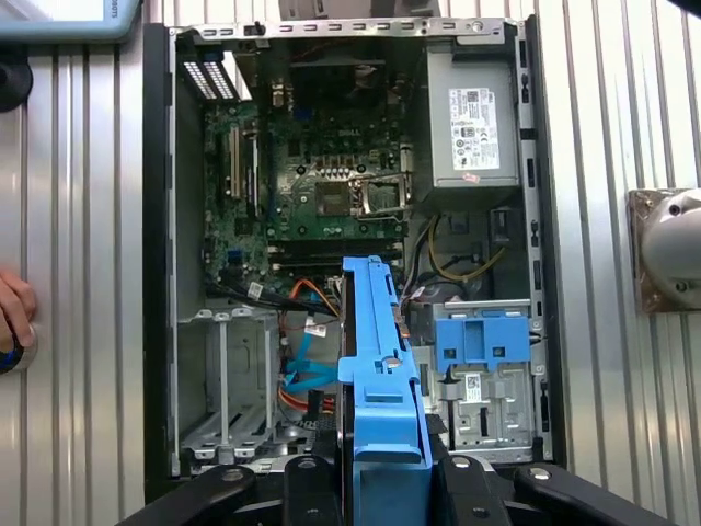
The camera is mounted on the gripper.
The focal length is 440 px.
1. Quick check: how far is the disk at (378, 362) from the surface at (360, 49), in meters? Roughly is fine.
Roughly 0.35 meters
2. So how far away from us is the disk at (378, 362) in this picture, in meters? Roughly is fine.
Roughly 0.15 meters
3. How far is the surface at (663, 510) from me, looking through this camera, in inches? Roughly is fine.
Roughly 21 inches
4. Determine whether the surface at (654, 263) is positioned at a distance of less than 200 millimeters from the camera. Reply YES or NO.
NO
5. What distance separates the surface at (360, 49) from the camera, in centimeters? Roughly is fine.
Roughly 41 centimeters
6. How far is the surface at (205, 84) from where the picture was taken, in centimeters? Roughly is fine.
Roughly 49 centimeters
